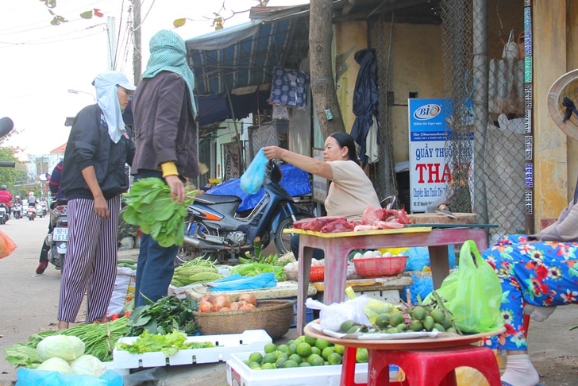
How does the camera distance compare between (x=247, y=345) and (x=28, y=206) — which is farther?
(x=28, y=206)

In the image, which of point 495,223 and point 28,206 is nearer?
point 495,223

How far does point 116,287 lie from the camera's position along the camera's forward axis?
250 inches

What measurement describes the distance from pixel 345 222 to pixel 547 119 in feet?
9.31

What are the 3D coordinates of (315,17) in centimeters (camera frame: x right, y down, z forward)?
(29, -190, 766)

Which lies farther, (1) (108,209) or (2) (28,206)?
(2) (28,206)

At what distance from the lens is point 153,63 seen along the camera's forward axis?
501cm

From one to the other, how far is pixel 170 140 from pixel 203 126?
15.1 meters

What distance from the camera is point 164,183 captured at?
4.82 metres

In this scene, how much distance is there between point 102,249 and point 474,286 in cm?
351

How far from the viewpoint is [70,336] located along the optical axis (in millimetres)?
4395

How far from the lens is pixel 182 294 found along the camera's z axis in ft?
17.8

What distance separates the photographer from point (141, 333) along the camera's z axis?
4485 millimetres

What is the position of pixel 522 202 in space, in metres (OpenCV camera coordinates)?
(2.28, 0.10, 6.82)

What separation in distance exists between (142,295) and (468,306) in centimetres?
283

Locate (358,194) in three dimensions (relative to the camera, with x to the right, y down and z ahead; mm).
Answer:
(531, 9, 5363)

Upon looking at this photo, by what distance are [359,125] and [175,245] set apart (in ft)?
15.8

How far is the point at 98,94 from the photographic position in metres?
5.50

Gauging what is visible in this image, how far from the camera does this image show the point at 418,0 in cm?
908

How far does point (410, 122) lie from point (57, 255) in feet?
16.3

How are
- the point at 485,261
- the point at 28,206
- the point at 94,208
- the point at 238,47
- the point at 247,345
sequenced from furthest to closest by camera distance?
the point at 28,206
the point at 238,47
the point at 94,208
the point at 247,345
the point at 485,261

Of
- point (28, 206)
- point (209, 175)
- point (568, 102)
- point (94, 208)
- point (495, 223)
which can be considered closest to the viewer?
point (568, 102)

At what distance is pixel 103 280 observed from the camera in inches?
214
